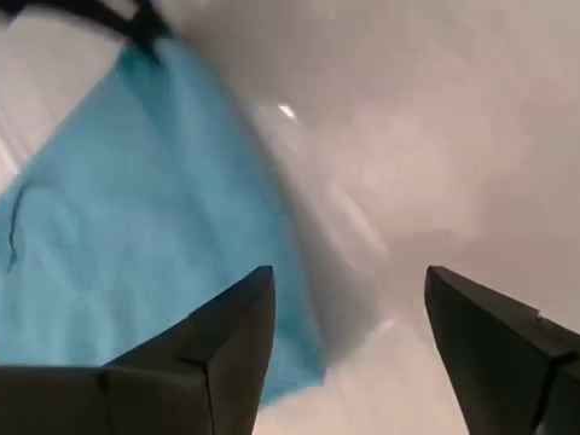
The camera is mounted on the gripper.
Which sits in front relative to the camera, the spot at pixel column 189, row 129 or the spot at pixel column 446, row 133?
the spot at pixel column 446, row 133
What distance separates the spot at pixel column 469, row 268 from the camera?
15.5cm
So how far away from us is the spot at pixel column 81, row 243 in this picture?
25.5cm
Could you estimate how far the spot at pixel column 65, row 261 is from the camera?
26.2cm
